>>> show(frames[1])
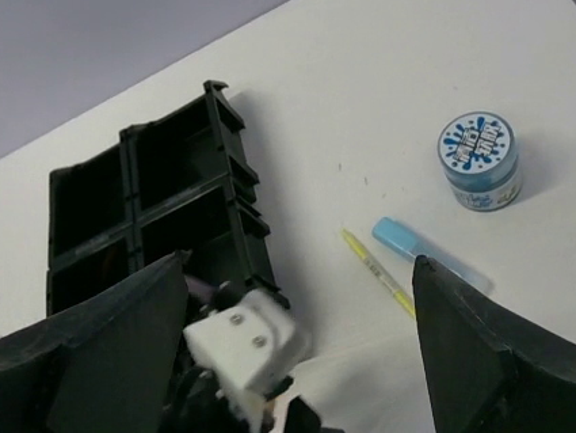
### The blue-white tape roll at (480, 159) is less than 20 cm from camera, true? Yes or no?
no

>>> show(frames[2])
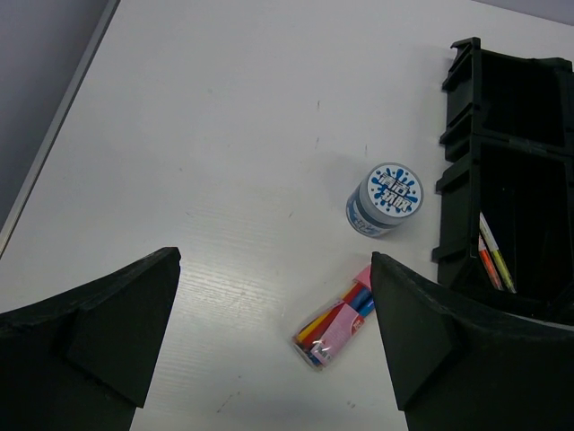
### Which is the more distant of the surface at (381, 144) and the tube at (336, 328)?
the surface at (381, 144)

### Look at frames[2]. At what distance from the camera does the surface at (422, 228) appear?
approximately 42.8 cm

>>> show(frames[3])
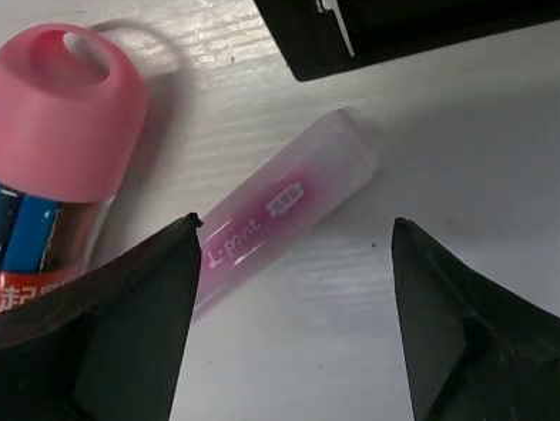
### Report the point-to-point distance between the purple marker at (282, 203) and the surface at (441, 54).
approximately 6.3 cm

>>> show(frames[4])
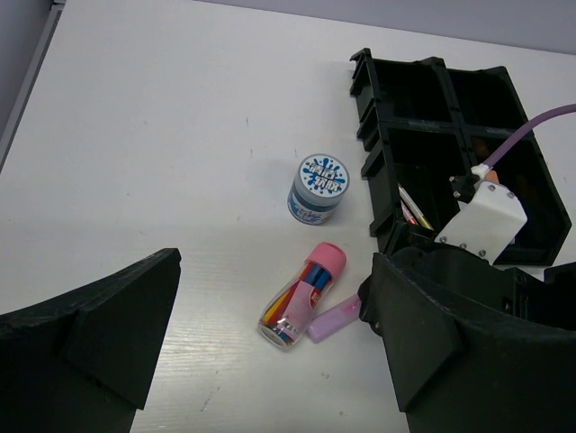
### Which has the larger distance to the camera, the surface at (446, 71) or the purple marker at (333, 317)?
the surface at (446, 71)

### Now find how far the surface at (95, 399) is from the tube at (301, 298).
approximately 30.0 cm

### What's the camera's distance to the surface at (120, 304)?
approximately 9.9 cm

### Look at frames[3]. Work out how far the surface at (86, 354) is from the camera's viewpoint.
approximately 8.3 cm

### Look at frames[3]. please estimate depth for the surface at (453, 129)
approximately 16.1 cm

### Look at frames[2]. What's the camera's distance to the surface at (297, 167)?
approximately 43.3 cm

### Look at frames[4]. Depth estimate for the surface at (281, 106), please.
approximately 54.7 cm

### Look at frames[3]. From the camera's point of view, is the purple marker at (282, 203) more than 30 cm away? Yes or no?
no

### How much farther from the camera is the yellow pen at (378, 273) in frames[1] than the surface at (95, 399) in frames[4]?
41.3 cm

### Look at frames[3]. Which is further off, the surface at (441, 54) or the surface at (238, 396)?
the surface at (238, 396)

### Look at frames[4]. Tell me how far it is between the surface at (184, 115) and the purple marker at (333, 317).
approximately 34.7 cm

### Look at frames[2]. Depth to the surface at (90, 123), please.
approximately 41.9 cm

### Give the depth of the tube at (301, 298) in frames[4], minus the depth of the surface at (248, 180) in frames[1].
-22.3 cm

